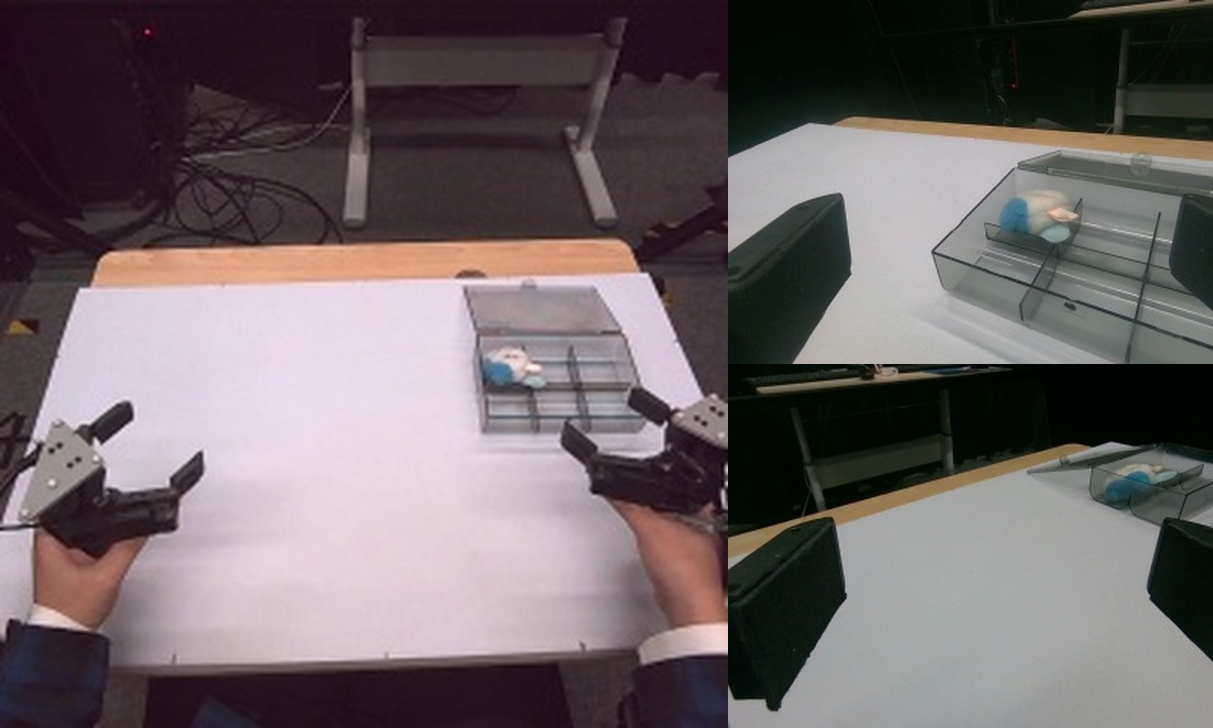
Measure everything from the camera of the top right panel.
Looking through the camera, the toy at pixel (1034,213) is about 9.2 inches away.
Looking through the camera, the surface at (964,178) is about 15.0 inches away.
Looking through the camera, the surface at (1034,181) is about 11.3 inches away.
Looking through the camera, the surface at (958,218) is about 12.3 inches away.
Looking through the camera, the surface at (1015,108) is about 85.4 inches away.
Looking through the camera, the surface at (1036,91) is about 84.7 inches away.
